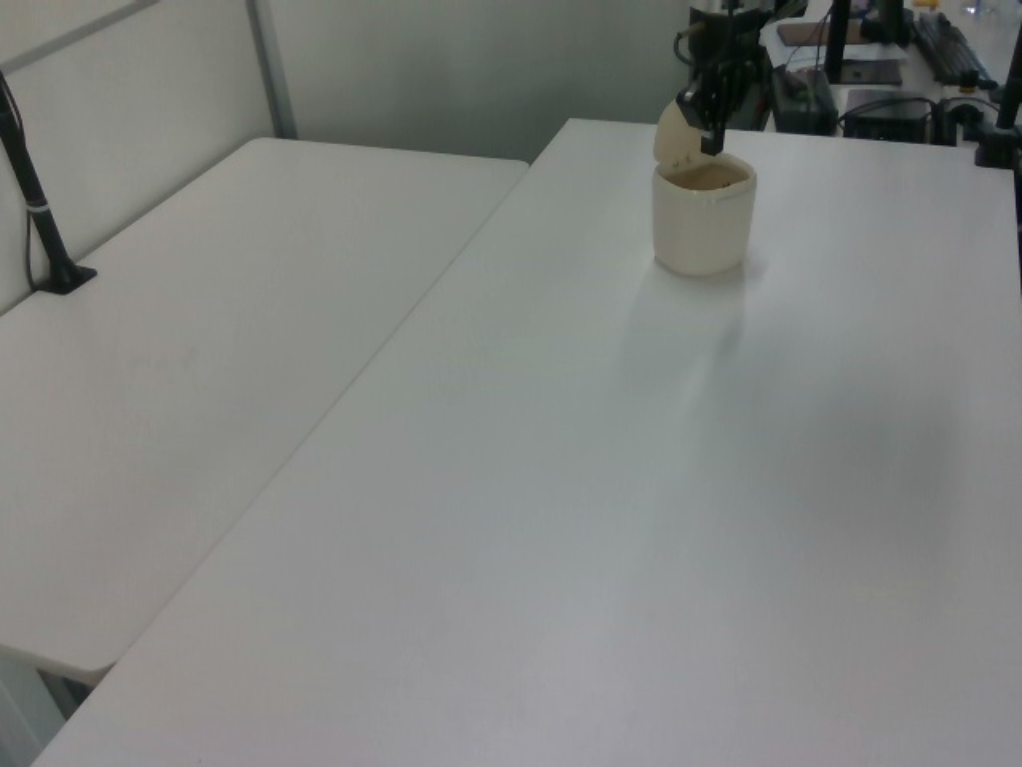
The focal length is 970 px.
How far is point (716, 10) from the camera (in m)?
1.042
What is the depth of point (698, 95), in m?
1.096
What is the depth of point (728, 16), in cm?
105.8
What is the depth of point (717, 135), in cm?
115.4
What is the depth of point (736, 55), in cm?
106.6
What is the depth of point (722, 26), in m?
1.045
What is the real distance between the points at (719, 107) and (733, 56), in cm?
6.7
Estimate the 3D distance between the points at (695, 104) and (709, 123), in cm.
4.8
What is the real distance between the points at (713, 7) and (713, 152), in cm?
18.7
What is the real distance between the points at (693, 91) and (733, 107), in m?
0.090
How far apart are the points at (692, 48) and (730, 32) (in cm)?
5.1
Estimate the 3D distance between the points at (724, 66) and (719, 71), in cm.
0.9
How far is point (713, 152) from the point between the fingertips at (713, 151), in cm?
1.3
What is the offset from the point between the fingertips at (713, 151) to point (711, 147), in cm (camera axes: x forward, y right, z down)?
-1.8, -0.6, 0.1
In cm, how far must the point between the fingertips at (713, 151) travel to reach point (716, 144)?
2.1
